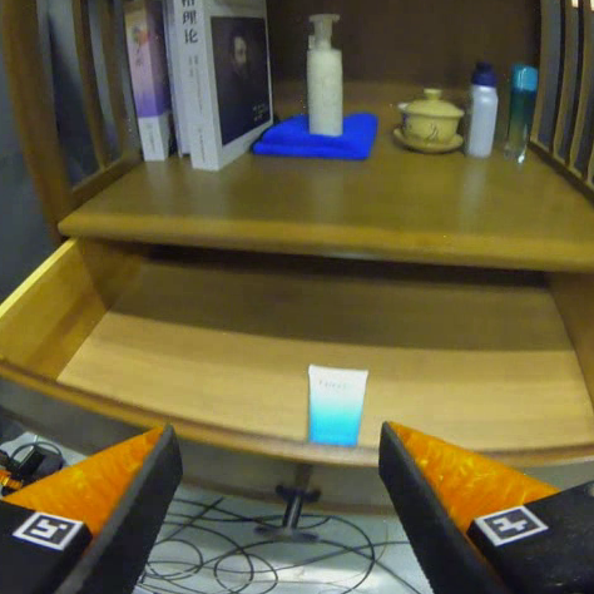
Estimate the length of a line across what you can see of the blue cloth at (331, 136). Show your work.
Real span ≈ 13.7 cm
Opposite edges: (260, 136), (374, 136)
Apparent span = 374 - 260 = 114 px
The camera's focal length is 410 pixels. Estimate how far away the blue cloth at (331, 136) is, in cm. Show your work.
Distance = focal length · real span / apparent span = 410 · 13.7 / 114 = 49.3 cm
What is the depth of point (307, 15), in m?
0.48
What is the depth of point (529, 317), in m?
0.36
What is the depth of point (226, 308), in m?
0.41
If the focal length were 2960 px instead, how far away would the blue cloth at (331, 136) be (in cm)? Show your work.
Distance = focal length · real span / apparent span = 2960 · 13.7 / 114 = 355.7 cm
